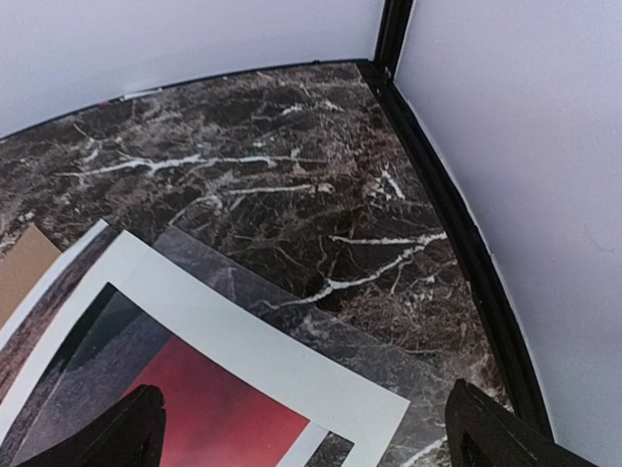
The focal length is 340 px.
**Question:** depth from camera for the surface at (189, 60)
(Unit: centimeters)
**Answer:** 41.9

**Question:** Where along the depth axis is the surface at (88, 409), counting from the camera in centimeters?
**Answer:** 21.9

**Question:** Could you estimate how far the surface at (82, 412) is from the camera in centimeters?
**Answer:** 21.7

